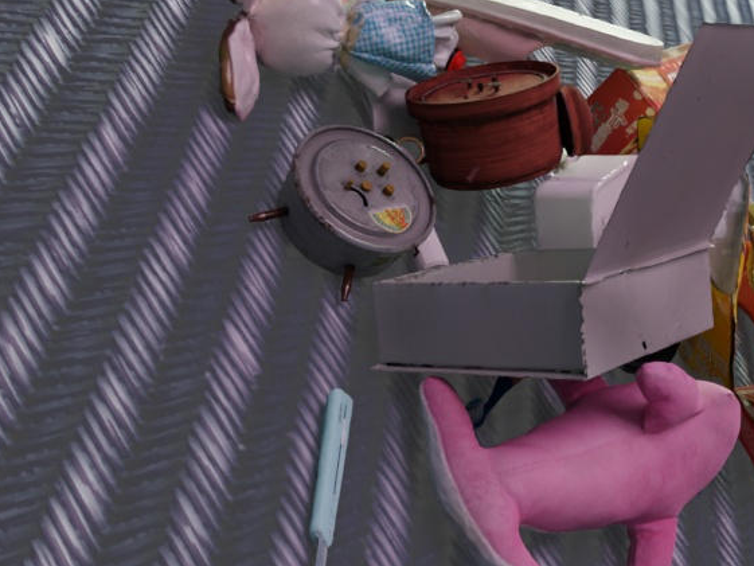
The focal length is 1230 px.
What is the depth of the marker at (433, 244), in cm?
89.1
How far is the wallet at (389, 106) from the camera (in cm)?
98.4
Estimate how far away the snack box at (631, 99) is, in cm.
117.2
